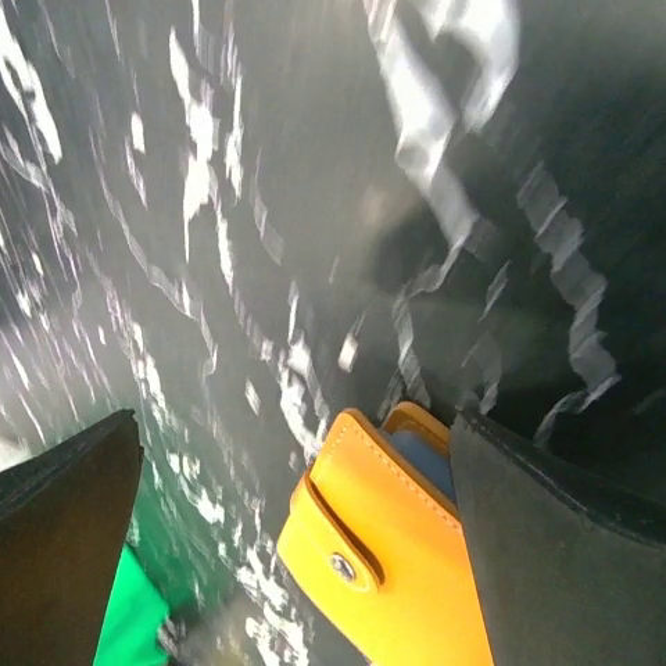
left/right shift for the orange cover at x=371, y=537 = 2.1 cm to the right
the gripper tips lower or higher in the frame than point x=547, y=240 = lower
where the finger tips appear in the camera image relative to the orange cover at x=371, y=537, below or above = above
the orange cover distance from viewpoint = 16.3 cm
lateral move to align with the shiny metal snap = 1.4 cm to the right
